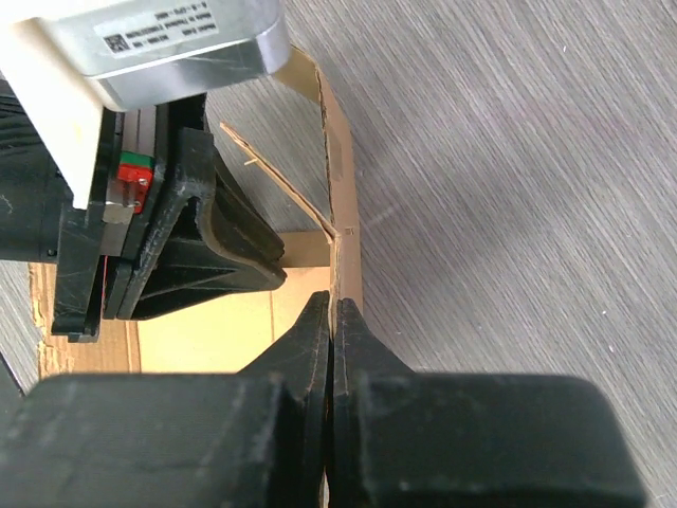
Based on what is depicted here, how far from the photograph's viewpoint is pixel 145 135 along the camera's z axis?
10.9 cm

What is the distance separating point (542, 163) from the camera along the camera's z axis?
239 millimetres

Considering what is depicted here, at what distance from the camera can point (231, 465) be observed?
0.03 meters

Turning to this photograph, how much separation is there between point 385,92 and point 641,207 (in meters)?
0.16

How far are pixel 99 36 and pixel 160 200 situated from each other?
46 millimetres

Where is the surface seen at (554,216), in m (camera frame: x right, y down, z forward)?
(0.125, -0.022, 0.240)

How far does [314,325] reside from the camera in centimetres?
11.0

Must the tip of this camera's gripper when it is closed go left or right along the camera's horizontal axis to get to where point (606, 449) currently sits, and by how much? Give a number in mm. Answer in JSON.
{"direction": "right", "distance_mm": 23}

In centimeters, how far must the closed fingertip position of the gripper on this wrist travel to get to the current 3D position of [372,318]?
11.7

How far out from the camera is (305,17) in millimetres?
256

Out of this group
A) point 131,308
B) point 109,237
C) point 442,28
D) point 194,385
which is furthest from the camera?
point 442,28

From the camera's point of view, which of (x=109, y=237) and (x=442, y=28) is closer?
(x=109, y=237)

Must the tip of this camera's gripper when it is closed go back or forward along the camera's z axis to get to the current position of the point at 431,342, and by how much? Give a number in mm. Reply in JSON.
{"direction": "forward", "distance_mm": 107}

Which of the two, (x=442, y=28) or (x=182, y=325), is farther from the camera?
(x=182, y=325)

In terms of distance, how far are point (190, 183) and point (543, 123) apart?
0.687 feet

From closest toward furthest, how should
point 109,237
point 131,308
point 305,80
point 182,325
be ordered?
point 109,237 < point 131,308 < point 305,80 < point 182,325

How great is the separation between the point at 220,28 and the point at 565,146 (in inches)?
8.64

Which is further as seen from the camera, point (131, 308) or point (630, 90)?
point (630, 90)

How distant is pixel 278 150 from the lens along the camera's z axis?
0.27 meters

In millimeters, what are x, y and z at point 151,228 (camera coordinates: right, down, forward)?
(-56, -8, 123)

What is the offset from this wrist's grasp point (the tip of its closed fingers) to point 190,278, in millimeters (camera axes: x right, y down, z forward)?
(-61, -7, 28)

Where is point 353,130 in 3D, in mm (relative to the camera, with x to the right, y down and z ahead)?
(8, -76, 256)

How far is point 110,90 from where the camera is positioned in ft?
0.29

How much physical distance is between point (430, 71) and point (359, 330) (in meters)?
0.20

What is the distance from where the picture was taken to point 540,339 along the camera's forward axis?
0.25m

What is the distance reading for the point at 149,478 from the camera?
30mm

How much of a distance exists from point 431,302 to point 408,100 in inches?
4.86
